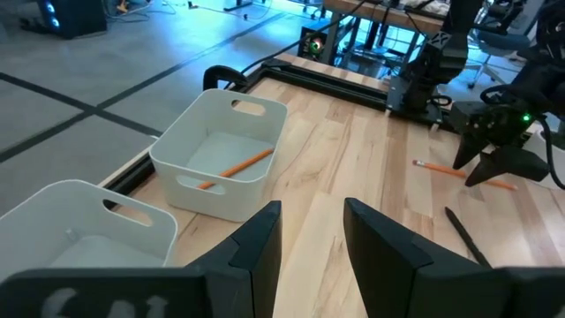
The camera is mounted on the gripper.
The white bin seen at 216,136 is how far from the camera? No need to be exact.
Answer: Roughly 50 cm
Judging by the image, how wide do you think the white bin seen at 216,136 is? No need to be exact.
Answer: Roughly 17 cm
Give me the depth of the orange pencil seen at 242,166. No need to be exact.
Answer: Roughly 44 cm
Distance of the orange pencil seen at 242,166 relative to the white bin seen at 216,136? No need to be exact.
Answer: Roughly 9 cm
